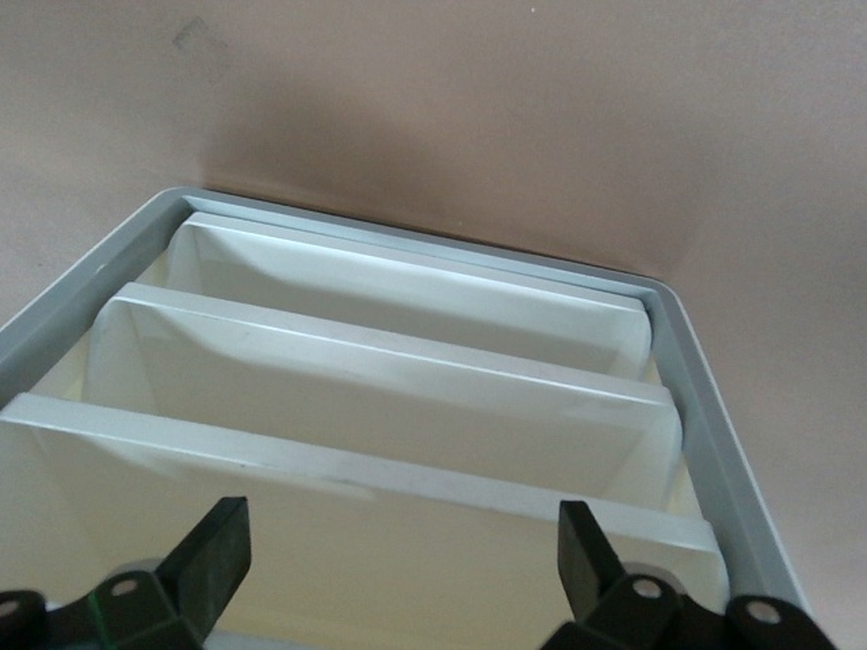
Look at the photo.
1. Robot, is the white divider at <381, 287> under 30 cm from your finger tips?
Yes.
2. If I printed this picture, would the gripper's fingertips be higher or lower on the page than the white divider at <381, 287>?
Lower.
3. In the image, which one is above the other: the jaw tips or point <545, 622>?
The jaw tips.
